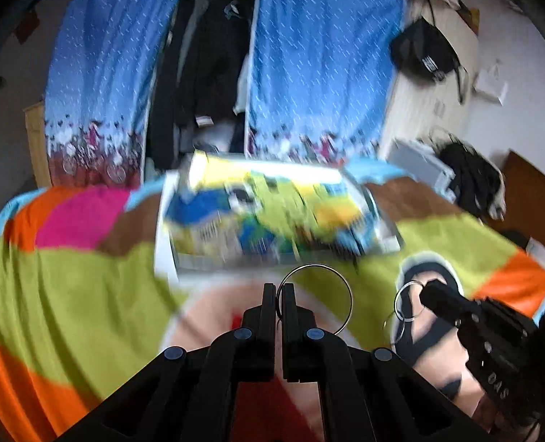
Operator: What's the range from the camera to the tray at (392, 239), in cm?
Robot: Around 31.2 cm.
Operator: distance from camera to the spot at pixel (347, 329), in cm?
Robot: The camera is 24.5 cm from the spot at pixel (347, 329).
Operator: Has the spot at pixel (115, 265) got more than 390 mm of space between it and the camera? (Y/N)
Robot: N
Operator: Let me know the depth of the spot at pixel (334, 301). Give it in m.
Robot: Somewhere near 0.267 m.
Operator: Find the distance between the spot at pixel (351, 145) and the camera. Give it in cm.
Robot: Estimated at 92.1 cm.
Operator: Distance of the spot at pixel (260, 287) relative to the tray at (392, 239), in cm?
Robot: I get 21.6 cm.
